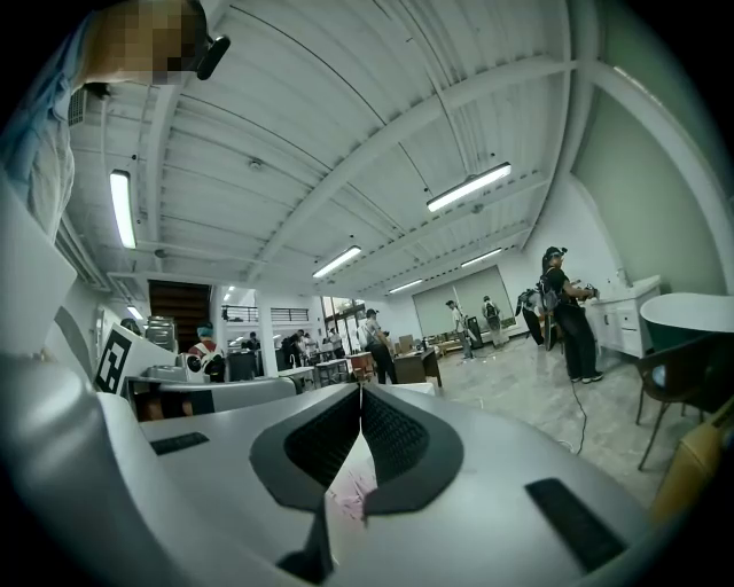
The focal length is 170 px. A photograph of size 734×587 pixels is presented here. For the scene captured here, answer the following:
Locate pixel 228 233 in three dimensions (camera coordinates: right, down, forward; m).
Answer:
(-1.951, -0.951, 2.050)

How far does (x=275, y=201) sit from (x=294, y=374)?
3.10 meters

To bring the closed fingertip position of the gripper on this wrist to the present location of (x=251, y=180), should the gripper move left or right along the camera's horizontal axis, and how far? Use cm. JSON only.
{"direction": "left", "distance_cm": 119.2}

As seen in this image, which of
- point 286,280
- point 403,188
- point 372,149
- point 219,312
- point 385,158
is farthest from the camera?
point 286,280

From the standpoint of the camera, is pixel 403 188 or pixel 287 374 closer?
pixel 403 188

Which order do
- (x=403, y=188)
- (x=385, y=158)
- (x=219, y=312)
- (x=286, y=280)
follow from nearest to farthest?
1. (x=385, y=158)
2. (x=403, y=188)
3. (x=219, y=312)
4. (x=286, y=280)

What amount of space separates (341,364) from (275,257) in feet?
10.15

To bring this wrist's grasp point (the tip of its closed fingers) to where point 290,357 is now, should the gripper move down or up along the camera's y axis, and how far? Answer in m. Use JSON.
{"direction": "down", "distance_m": 1.297}

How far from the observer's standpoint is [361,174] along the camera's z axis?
1.76 m

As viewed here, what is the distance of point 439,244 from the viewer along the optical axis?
378.7cm

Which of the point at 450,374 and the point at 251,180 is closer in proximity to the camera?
the point at 251,180

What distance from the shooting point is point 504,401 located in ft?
5.05

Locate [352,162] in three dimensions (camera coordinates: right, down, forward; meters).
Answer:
(-0.106, -1.369, 1.466)

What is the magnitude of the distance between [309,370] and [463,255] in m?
4.70

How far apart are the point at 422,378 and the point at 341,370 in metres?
2.66

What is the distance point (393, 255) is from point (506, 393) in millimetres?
3365

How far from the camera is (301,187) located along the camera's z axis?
1745 millimetres

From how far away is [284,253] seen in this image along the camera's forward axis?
2.96 meters

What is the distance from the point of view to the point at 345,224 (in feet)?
8.45

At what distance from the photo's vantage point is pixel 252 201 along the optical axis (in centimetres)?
171.0

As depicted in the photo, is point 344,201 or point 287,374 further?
point 287,374

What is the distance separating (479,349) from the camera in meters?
4.74

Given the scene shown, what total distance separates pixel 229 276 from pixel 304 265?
1541mm

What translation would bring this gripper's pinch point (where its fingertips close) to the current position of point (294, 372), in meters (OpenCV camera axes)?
(-1.454, 1.501, 3.252)

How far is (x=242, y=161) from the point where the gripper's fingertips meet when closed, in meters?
2.13

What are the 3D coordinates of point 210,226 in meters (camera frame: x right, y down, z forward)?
(-2.086, -0.989, 1.799)

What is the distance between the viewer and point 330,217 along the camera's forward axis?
2349 mm
